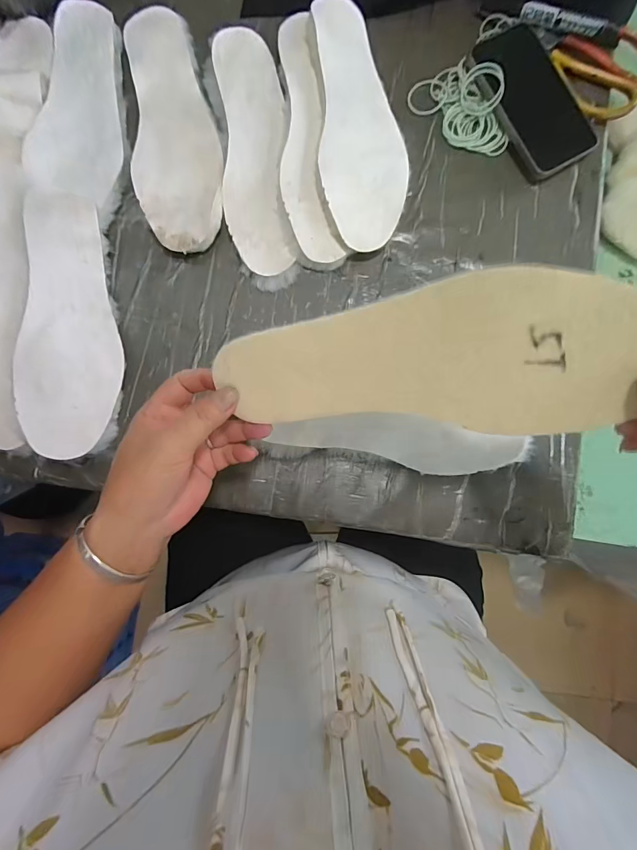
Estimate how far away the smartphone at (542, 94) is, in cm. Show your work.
Edges: (494, 33), (562, 171)
True size parallel to the image plane ≈ 16.1 cm
Size in the image = √((562 - 494)² + (171 - 33)²) = 154 px
Focal length ≈ 390 px
Distance = focal length × true size / size in the image = 390 × 16.1 / 154 = 40.8 cm
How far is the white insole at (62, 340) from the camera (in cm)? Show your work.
Edges: (69, 194), (69, 460)
True size parallel to the image plane ≈ 25.6 cm
Size in the image = 460 - 194 = 266 px
Distance = focal length × true size / size in the image = 390 × 25.6 / 266 = 37.5 cm
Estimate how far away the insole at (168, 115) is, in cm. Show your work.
Edges: (169, 9), (180, 253)
True size parallel to the image plane ≈ 25.6 cm
Size in the image = √((180 - 169)² + (253 - 9)²) = 244 px
Distance = focal length × true size / size in the image = 390 × 25.6 / 244 = 40.9 cm
